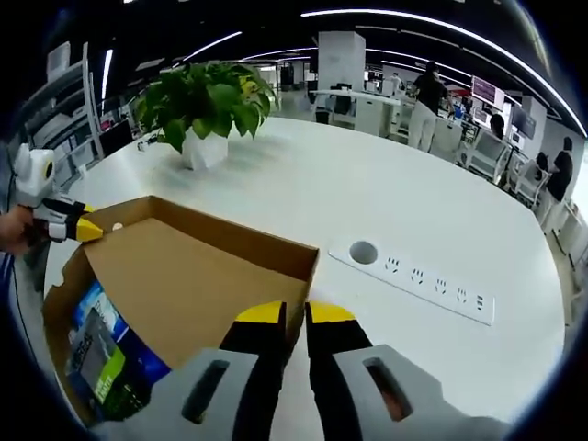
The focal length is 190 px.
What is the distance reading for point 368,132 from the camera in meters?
2.498

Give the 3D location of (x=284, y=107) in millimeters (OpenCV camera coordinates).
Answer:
(-288, -2943, 4582)

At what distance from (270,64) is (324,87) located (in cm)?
198.0

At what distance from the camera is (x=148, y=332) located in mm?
107

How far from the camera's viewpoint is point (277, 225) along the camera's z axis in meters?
0.301

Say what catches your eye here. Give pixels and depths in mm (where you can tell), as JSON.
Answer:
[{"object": "dark green pack", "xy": [102, 358]}, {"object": "recessed power strip", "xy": [418, 279], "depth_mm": 214}]

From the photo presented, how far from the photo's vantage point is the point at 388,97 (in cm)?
366.0

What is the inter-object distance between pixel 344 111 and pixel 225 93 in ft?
14.064

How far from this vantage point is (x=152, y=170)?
1.661ft

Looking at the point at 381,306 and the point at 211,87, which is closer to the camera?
the point at 381,306

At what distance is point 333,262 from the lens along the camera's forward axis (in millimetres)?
246

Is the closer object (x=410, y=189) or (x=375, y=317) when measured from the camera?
(x=375, y=317)

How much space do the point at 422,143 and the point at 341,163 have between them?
2.154 meters

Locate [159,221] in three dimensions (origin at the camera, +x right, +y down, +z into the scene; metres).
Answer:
(-0.220, 0.008, 0.259)

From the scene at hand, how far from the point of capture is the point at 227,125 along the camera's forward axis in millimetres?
392

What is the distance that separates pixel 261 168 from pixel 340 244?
27.9cm

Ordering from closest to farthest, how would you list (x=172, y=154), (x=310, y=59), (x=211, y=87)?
(x=211, y=87), (x=172, y=154), (x=310, y=59)

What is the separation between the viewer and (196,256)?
0.204 metres
